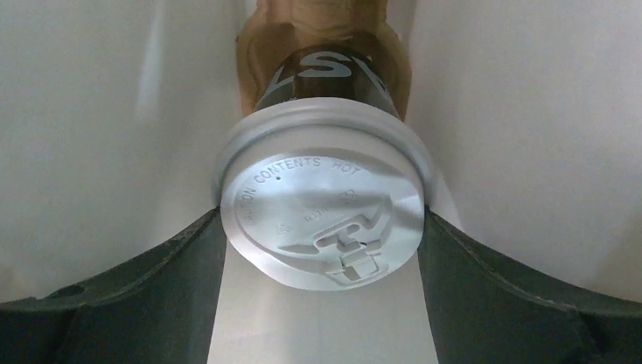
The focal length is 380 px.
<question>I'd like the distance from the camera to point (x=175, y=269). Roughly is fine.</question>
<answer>approximately 9 cm</answer>
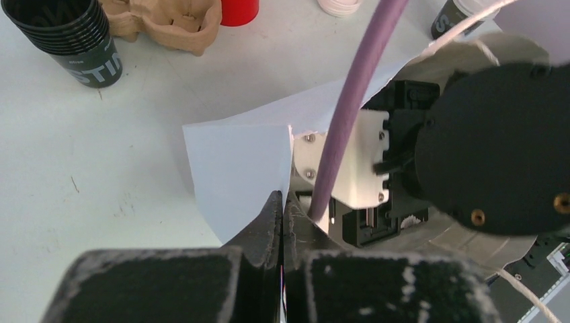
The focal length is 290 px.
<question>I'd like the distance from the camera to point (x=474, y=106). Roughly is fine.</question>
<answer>approximately 10 cm</answer>
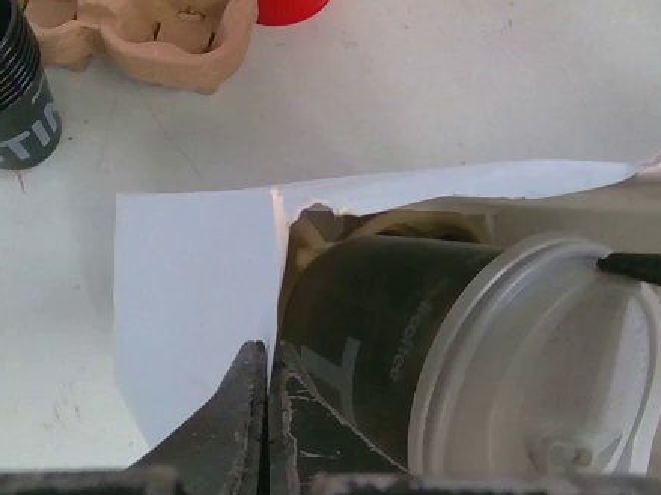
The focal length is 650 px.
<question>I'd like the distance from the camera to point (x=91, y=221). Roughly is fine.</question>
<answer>approximately 47 cm</answer>
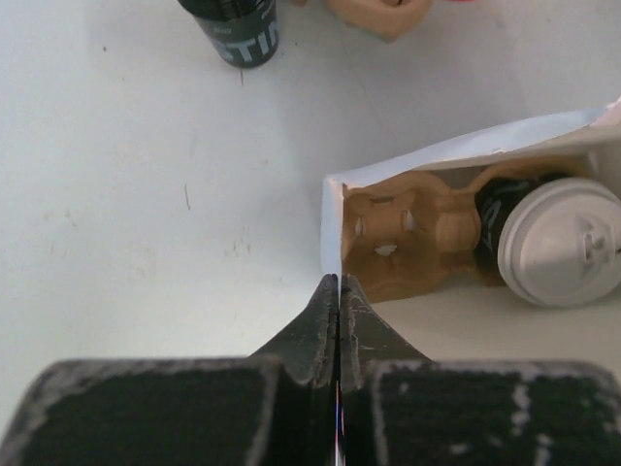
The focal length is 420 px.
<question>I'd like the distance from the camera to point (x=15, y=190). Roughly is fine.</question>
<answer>approximately 44 cm</answer>
